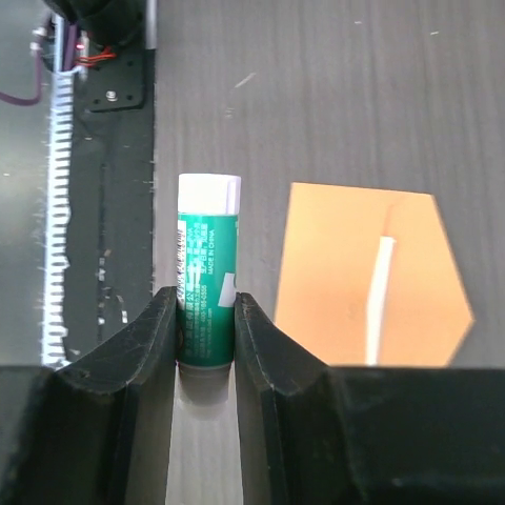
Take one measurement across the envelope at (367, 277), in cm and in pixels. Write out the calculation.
Physical span ≈ 16.2 cm
Endpoints: (279, 271), (462, 285)
Span in the image = √((462 − 279)² + (285 − 271)²) = 184 px
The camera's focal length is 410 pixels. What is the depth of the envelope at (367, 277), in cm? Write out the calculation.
Depth = focal length × physical span / span in the image = 410 × 16.2 / 184 = 36.1 cm
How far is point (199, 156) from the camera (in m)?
0.435
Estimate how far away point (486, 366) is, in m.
0.355
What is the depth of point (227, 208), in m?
0.122
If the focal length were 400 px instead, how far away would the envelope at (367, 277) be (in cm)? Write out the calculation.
Depth = focal length × physical span / span in the image = 400 × 16.2 / 184 = 35.2 cm
